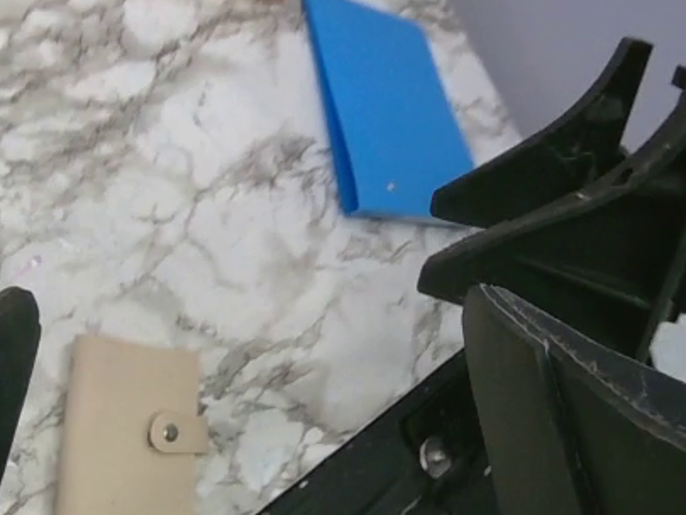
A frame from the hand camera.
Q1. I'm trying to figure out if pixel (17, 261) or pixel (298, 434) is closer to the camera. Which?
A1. Pixel (17, 261)

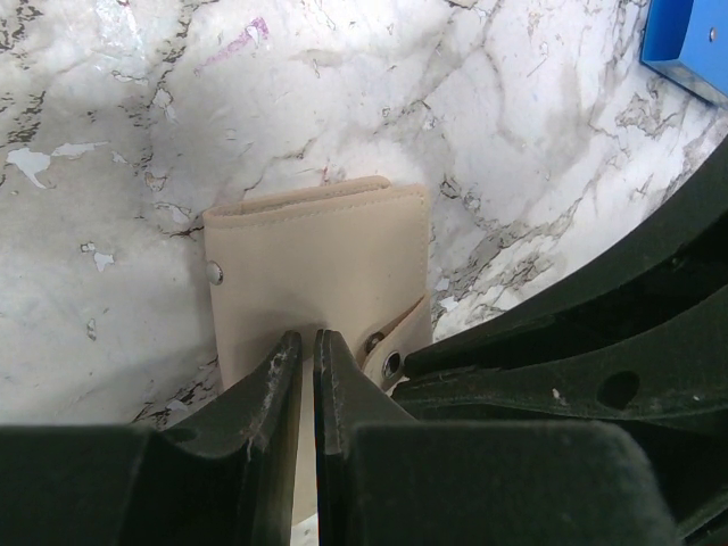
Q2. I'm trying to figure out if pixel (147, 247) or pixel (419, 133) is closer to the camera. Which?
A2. Pixel (147, 247)

